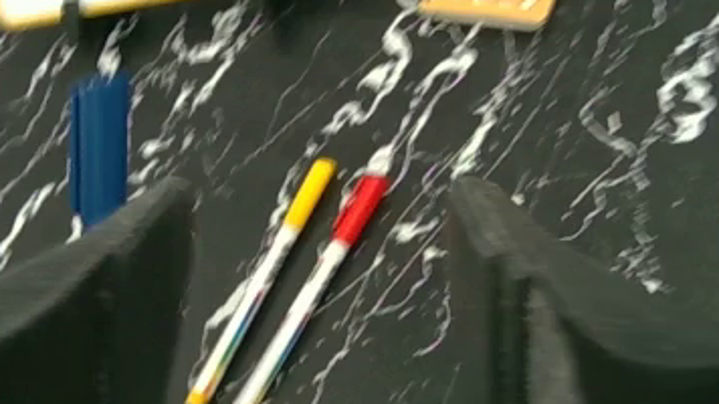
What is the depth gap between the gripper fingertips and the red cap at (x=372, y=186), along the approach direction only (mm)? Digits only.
148
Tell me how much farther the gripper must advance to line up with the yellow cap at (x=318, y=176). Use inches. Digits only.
6
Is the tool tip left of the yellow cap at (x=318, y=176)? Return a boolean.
false
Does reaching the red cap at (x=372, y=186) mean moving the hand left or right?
right
